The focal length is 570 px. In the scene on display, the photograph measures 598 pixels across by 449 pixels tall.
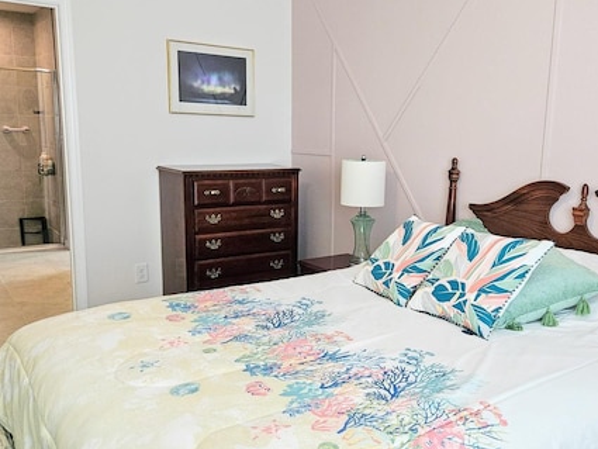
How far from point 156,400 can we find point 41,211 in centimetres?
610

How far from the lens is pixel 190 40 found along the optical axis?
12.6ft

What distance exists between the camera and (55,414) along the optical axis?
1.45 metres

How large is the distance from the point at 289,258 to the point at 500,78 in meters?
1.78

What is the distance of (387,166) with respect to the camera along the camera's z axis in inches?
132

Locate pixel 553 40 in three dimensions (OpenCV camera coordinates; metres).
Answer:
(1.11, -0.80, 2.41)

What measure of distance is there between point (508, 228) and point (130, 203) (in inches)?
93.3

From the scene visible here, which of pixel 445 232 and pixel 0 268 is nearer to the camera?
pixel 445 232

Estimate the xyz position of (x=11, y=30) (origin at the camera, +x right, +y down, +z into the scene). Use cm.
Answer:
(-306, -209, 647)

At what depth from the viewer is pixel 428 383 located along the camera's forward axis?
147cm

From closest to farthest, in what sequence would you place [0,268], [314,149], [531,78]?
1. [531,78]
2. [314,149]
3. [0,268]

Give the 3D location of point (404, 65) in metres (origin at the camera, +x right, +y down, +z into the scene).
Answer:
(0.60, -0.90, 3.20)

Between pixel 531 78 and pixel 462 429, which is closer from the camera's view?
pixel 462 429

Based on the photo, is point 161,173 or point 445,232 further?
point 161,173

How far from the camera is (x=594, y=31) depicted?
225cm

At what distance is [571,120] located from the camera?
2363 mm

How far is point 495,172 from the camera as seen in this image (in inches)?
107

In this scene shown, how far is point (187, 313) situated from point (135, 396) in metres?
0.66

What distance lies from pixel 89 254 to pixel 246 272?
98 centimetres

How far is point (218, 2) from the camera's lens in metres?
3.91

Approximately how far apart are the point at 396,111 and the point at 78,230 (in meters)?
2.06

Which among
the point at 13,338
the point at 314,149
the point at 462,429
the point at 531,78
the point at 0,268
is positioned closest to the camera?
the point at 462,429

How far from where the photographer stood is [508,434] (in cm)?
123
